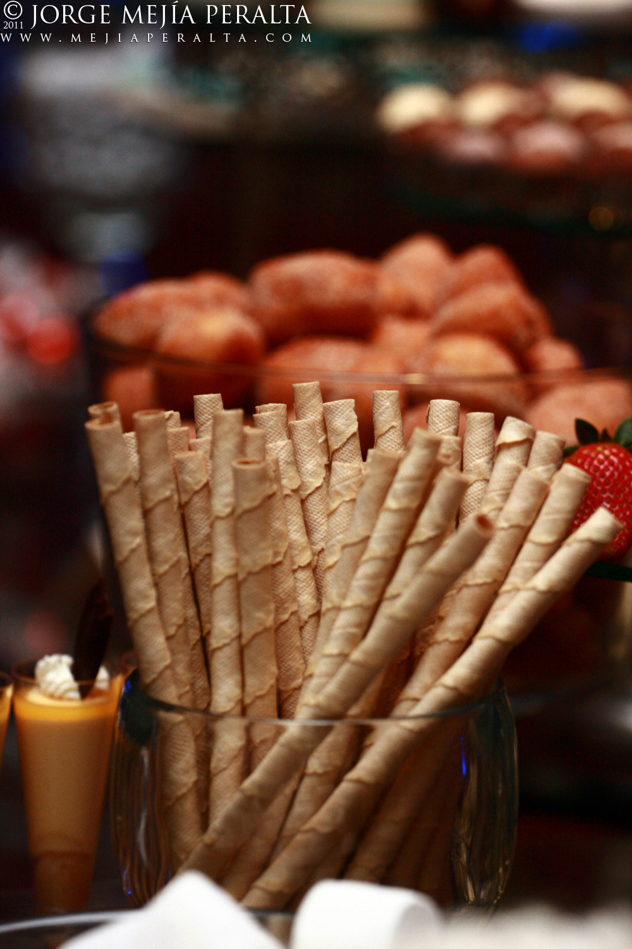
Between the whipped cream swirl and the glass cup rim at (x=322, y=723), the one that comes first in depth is the glass cup rim.
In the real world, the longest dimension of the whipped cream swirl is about 0.025 m.
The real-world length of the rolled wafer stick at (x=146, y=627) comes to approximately 0.121 m.
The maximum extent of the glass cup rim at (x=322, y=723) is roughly 0.102 m.
